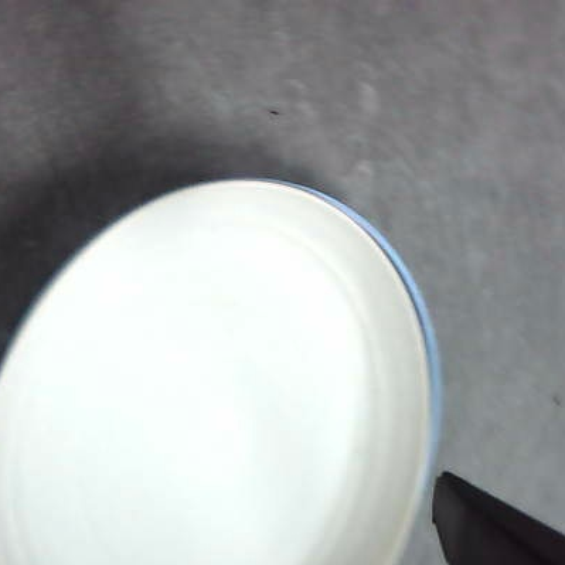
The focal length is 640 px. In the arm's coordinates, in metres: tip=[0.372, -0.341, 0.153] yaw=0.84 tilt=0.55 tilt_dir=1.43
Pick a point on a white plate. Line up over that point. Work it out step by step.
White plate: pixel (208, 431)
Spot straight below the gripper: (55, 410)
Offset right in the image ≈ 0.064 m
Offset up in the image ≈ -0.014 m
Image right, in the arm's axes = (cos(yaw), sin(yaw)) = (cos(0.84), sin(0.84)) = (0.667, 0.745)
Image up, in the arm's axes = (-sin(yaw), cos(yaw)) = (-0.745, 0.667)
Move = offset right * image right + offset up * image up = 0.064 * (0.667, 0.745) + (-0.014) * (-0.745, 0.667) = (0.053, 0.038) m
New position = tip + move = (0.372, -0.341) + (0.053, 0.038) = (0.425, -0.303) m
Length of the move = sqrt(0.053^2 + 0.038^2) = 0.065 m
Already lined up (within 0.02 m)? 0.065 >= 0.02, so no
